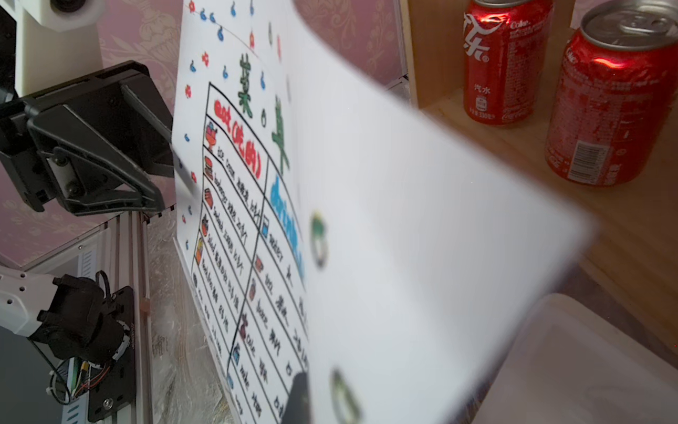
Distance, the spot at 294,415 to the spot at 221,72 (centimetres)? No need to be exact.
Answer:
13cm.
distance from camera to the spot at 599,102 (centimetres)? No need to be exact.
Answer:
24cm.
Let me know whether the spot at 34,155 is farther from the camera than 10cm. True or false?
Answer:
True.
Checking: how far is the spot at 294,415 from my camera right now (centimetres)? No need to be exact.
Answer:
8cm.
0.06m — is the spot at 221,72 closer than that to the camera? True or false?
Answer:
False.
